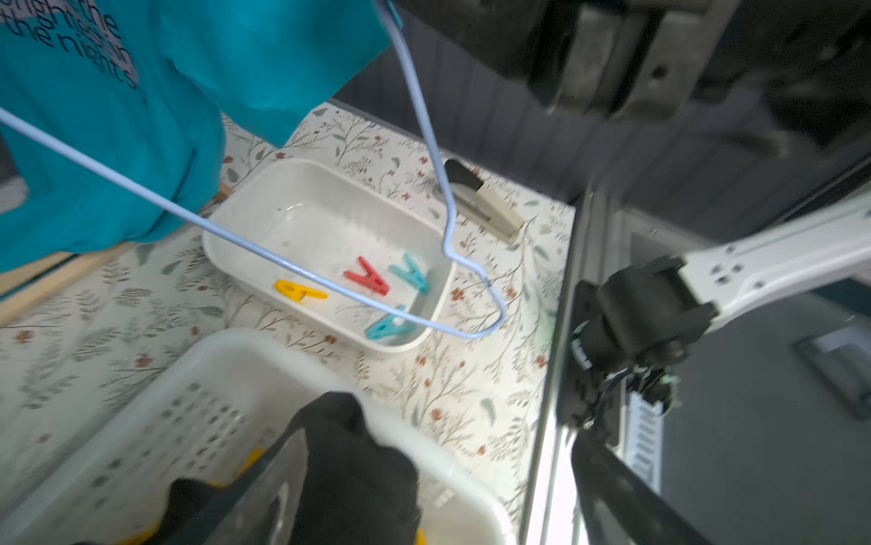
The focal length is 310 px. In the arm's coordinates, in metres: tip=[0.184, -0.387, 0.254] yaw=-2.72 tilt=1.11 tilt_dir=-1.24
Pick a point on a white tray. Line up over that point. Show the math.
White tray: at (304, 210)
Going straight down, the gripper lands at: (401, 478)
Offset right in the image ≈ -0.141 m
Offset up in the image ≈ 0.288 m
Image right, in the arm's axes = (cos(yaw), sin(yaw)) = (cos(-2.72), sin(-2.72)) = (-0.912, -0.409)
Image up, in the arm's axes = (-sin(yaw), cos(yaw)) = (0.409, -0.912)
Move = offset right · image right + offset up · image up = -0.141 · (-0.912, -0.409) + 0.288 · (0.409, -0.912) = (0.246, -0.205) m
Goal = tip + move = (0.184, -0.387) + (0.246, -0.205) = (0.430, -0.592) m
Distance to move = √(0.246² + (-0.205)²) = 0.320 m
Lined up already (within 0.02 m)? 0.320 ≥ 0.02, so no
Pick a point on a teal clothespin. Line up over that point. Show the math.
Teal clothespin: at (413, 277)
Going straight down, the gripper lands at: (401, 478)
Offset right in the image ≈ 0.011 m
Offset up in the image ≈ 0.212 m
Image right, in the arm's axes = (cos(yaw), sin(yaw)) = (cos(-2.72), sin(-2.72)) = (-0.912, -0.409)
Image up, in the arm's axes = (-sin(yaw), cos(yaw)) = (0.409, -0.912)
Move = offset right · image right + offset up · image up = 0.011 · (-0.912, -0.409) + 0.212 · (0.409, -0.912) = (0.077, -0.198) m
Goal = tip + move = (0.184, -0.387) + (0.077, -0.198) = (0.261, -0.585) m
Distance to move = √(0.077² + (-0.198)²) = 0.212 m
Lined up already (within 0.02 m)? 0.212 ≥ 0.02, so no
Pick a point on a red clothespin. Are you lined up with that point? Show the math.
Red clothespin: at (370, 280)
Going straight down, the gripper lands at: (401, 478)
Offset right in the image ≈ -0.042 m
Offset up in the image ≈ 0.197 m
Image right, in the arm's axes = (cos(yaw), sin(yaw)) = (cos(-2.72), sin(-2.72)) = (-0.912, -0.409)
Image up, in the arm's axes = (-sin(yaw), cos(yaw)) = (0.409, -0.912)
Move = offset right · image right + offset up · image up = -0.042 · (-0.912, -0.409) + 0.197 · (0.409, -0.912) = (0.119, -0.162) m
Goal = tip + move = (0.184, -0.387) + (0.119, -0.162) = (0.303, -0.549) m
Distance to move = √(0.119² + (-0.162)²) = 0.201 m
Lined up (within 0.02 m)? 0.201 ≥ 0.02, so no
